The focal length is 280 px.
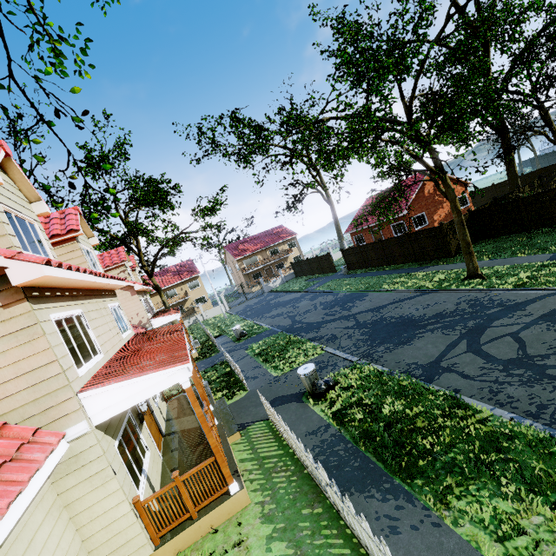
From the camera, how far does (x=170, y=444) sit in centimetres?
918

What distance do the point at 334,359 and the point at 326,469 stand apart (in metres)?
5.67

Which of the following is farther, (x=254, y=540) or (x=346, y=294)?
(x=346, y=294)

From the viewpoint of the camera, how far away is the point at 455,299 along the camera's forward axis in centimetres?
1288

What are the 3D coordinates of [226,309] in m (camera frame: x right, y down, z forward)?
(-7.41, 4.54, 39.84)

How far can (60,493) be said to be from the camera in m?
5.03

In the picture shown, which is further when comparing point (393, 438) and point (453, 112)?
point (453, 112)

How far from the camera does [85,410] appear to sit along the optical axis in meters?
5.29

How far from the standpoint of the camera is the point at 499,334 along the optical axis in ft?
29.4

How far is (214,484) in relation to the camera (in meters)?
6.63

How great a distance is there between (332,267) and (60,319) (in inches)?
1163

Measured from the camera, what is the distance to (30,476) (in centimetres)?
383

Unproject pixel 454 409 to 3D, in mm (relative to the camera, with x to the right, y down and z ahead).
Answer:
(4196, 3124, 6598)

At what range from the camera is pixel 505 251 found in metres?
15.9

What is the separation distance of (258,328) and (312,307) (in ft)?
14.9

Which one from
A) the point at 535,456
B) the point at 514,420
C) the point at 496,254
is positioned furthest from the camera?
the point at 496,254

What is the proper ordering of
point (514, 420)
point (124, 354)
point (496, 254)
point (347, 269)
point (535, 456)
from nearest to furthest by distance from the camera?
point (535, 456) → point (514, 420) → point (124, 354) → point (496, 254) → point (347, 269)

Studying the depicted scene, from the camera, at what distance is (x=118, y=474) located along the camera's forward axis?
5465mm

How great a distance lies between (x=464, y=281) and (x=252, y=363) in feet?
39.2

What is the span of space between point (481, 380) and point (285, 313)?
17.1 meters

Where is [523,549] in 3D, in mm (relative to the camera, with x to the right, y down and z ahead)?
(3386, 3746, 3836)

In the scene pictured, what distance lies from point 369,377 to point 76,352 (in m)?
8.30

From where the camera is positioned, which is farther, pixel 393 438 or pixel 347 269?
pixel 347 269
